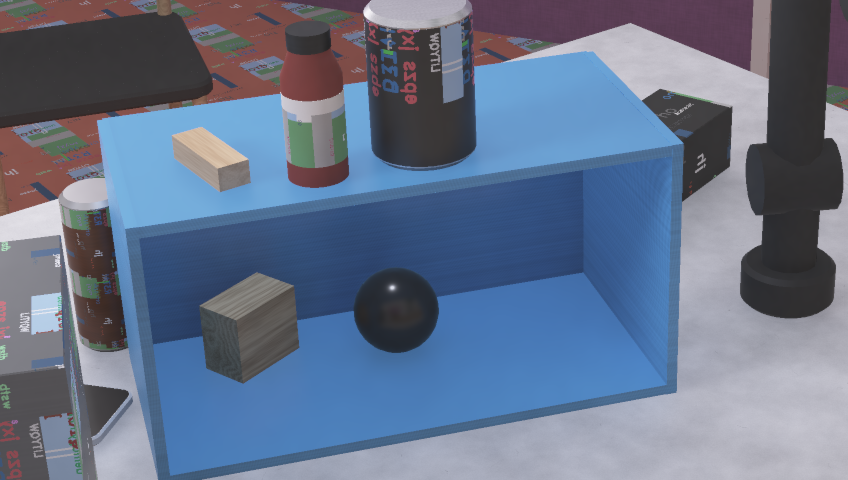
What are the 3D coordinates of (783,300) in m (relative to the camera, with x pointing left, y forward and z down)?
(-0.288, 1.420, 0.048)

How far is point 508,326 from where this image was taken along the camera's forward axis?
1423 millimetres

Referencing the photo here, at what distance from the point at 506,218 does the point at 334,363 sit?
7.56 inches

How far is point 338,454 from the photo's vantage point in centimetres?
128.6

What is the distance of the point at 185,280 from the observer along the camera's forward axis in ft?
4.604

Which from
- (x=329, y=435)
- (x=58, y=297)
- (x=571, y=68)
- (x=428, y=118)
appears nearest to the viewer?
(x=58, y=297)

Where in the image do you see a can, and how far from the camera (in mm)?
(93,265), 1388 mm

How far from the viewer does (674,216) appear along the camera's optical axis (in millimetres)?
1271

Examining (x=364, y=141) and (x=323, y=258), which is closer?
(x=364, y=141)

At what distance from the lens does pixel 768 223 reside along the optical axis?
4.656ft

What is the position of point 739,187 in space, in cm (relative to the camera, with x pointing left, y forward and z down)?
(-29.3, 164.7, -4.9)

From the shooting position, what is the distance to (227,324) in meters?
1.345

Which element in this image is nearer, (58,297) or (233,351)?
(58,297)

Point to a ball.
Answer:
(396, 310)

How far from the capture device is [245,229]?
1397 millimetres

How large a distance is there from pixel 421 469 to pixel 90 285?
31.9 cm

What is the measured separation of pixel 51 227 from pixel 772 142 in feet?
2.183

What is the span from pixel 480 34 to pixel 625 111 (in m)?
3.377

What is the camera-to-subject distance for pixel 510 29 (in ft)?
15.156
